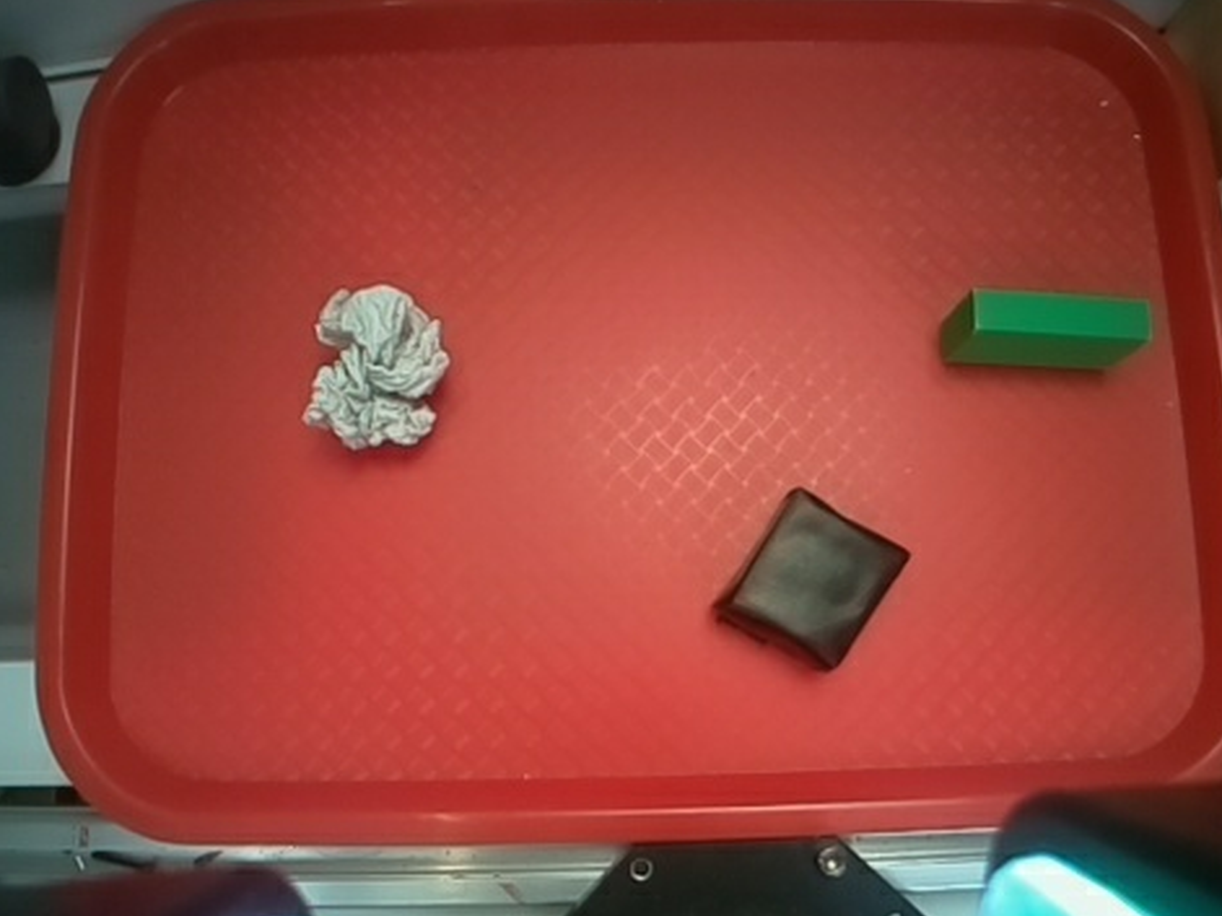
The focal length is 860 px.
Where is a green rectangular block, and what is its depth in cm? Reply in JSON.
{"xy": [1046, 330], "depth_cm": 28.5}
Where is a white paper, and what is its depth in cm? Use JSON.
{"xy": [380, 367], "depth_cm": 27.0}
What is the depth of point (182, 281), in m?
0.294
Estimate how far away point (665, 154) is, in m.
0.302
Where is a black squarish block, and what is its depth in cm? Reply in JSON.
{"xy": [813, 577], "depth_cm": 27.4}
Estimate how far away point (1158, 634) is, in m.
0.297
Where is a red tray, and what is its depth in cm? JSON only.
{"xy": [665, 784], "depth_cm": 28.1}
